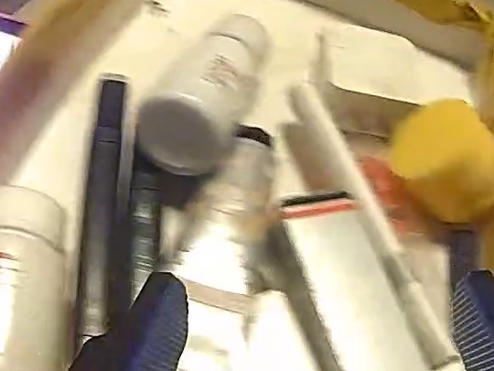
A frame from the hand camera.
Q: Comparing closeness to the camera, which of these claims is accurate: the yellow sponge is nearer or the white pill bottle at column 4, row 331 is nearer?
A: The white pill bottle is nearer.
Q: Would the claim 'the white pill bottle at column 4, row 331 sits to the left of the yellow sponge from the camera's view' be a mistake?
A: No.
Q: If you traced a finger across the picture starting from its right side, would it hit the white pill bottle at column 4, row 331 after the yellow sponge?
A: Yes.
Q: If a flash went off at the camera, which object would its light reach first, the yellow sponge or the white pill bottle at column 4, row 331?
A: The white pill bottle.
